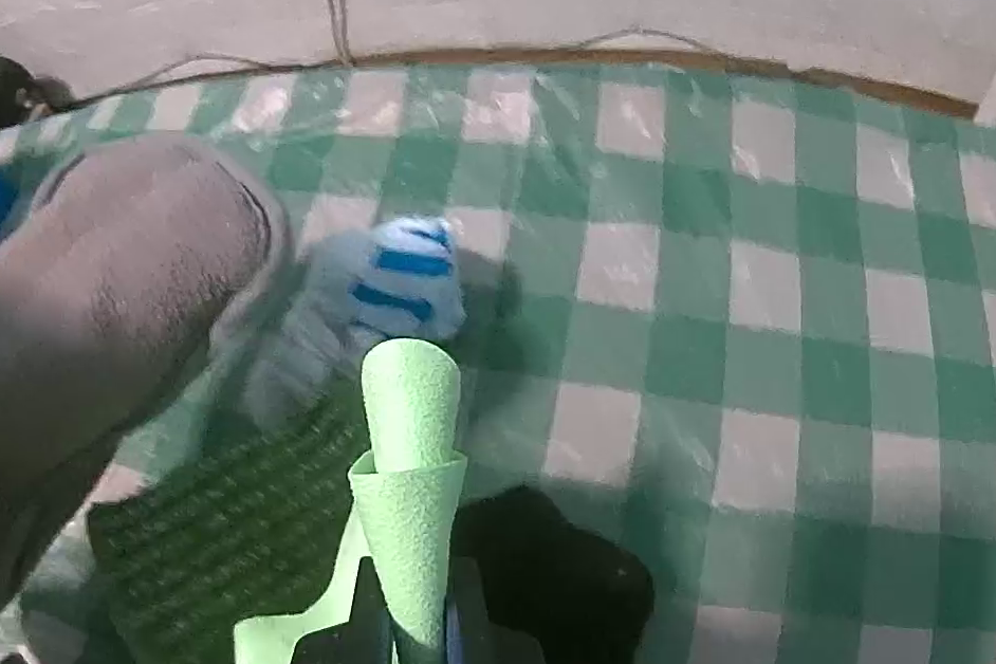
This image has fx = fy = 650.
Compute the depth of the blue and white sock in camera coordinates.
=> The blue and white sock sits about 20.3cm away.
